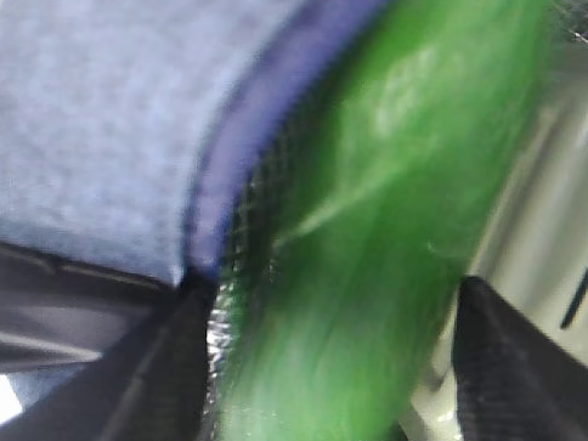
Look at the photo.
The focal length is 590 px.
**Could you estimate how far point (553,365) is from the camera? I need it in m.**
0.078

**whats closer to the camera point (514,418) or point (210,284)**
point (514,418)

**What's the camera depth reading for point (467,427)? I need it in m.**
0.091

